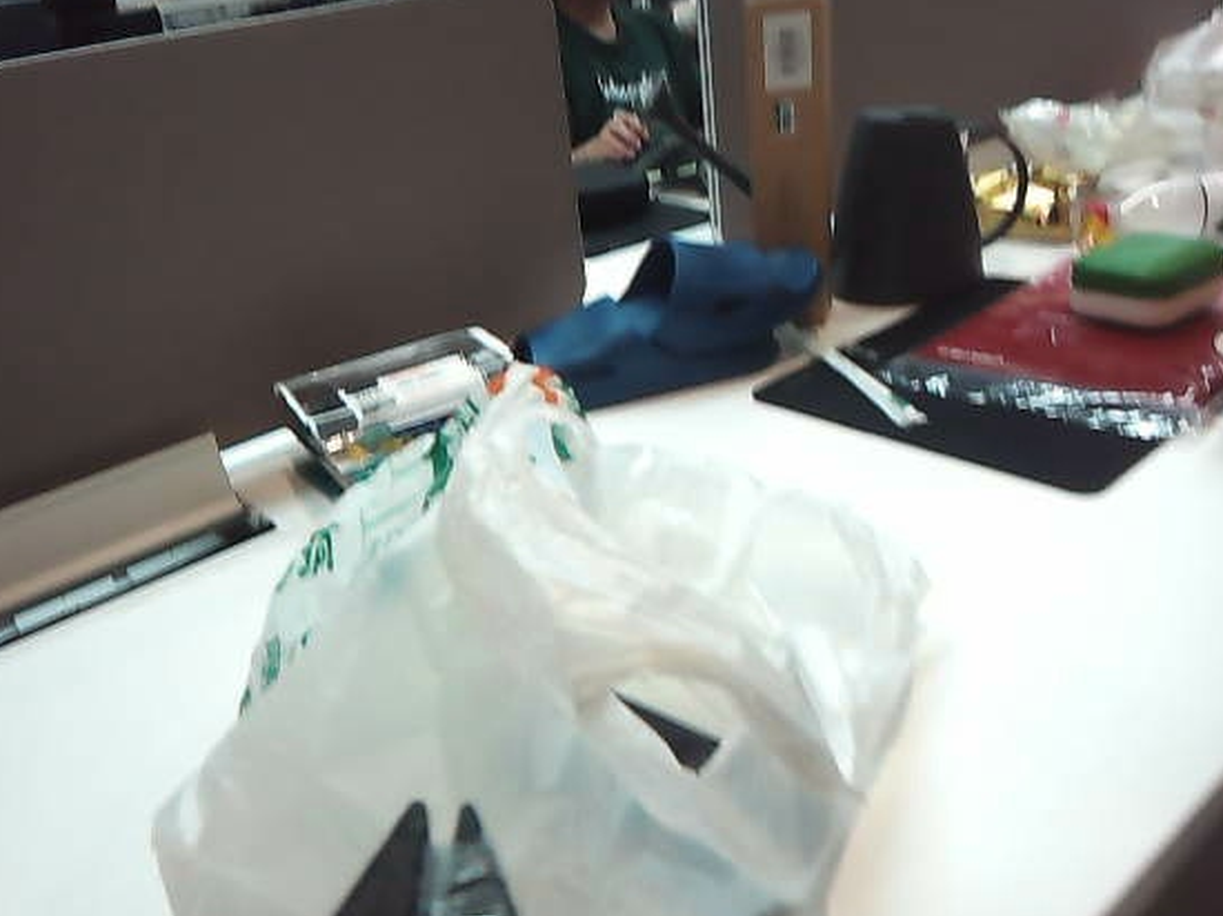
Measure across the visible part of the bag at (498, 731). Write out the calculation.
Actual size ≈ 23.5 cm
Endpoints: (267, 627), (817, 874)
Size in pixels = √((817 - 267)² + (874 - 627)²) = 603 px
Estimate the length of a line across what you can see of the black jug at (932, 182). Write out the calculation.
Actual size ≈ 17.6 cm
Endpoints: (916, 301), (943, 112)
Size in pixels = √((943 - 916)² + (301 - 112)²) = 191 px
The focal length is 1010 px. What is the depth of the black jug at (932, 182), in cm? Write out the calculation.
Distance = focal length × actual size / size in pixels = 1010 × 17.6 / 191 = 93.1 cm
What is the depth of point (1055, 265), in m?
1.009
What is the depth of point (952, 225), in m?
0.972
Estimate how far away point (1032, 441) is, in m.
0.706
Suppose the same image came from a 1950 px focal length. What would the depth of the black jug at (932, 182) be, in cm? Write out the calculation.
Distance = focal length × actual size / size in pixels = 1950 × 17.6 / 191 = 179.7 cm
